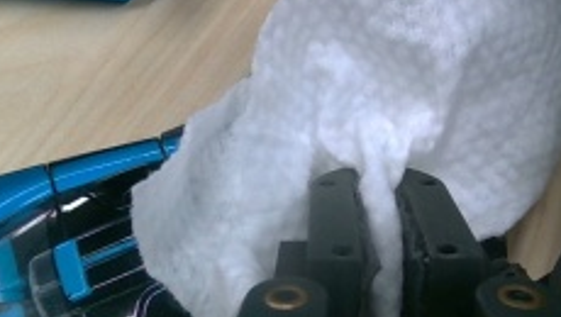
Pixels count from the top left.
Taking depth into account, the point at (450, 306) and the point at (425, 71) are 38 millimetres apart.
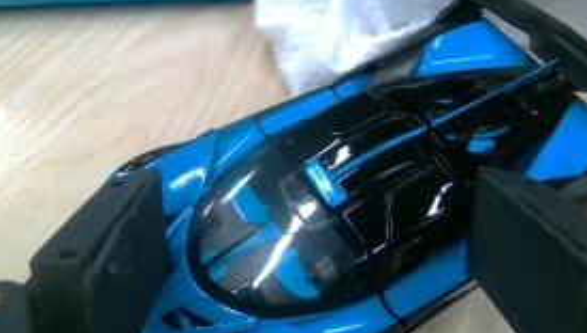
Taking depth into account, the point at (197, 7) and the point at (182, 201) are 102 millimetres apart.
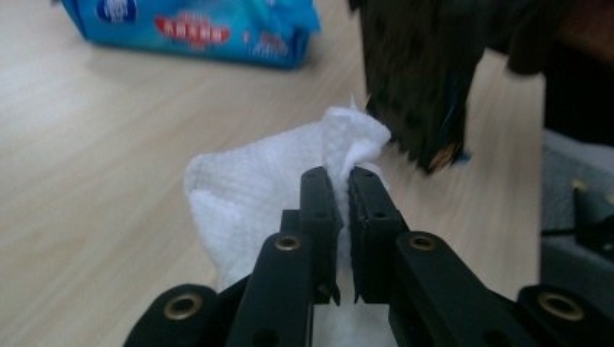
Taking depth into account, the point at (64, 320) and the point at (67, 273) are 23 millimetres apart.
